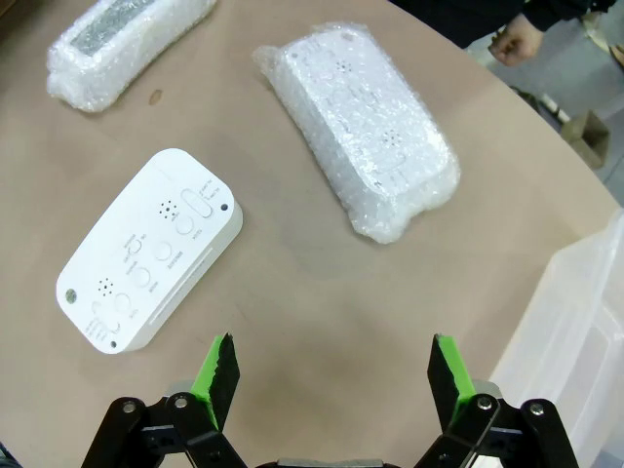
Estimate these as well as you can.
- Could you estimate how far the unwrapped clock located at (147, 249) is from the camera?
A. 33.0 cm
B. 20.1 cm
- B. 20.1 cm
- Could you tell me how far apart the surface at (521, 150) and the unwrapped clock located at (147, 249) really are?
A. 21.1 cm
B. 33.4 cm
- B. 33.4 cm
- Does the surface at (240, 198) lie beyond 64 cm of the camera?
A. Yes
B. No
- B. No
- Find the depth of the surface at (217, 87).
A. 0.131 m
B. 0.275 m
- B. 0.275 m
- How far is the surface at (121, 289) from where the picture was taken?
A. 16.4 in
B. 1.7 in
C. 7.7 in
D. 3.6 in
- C. 7.7 in
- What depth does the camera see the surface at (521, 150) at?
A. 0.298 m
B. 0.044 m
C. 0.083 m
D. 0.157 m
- A. 0.298 m
